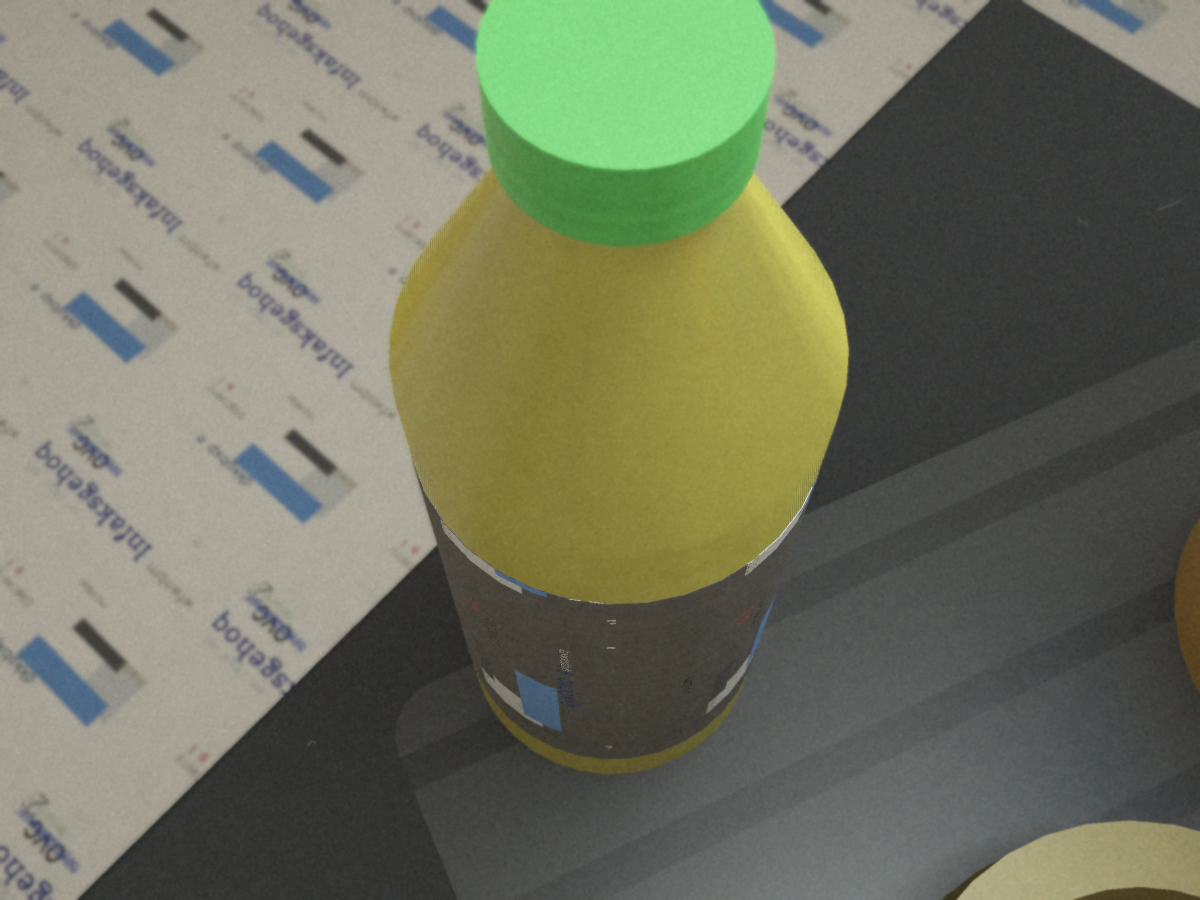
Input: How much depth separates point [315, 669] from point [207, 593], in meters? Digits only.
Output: 0.909
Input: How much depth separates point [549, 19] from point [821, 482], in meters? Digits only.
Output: 0.188
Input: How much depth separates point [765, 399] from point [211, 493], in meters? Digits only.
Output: 1.090
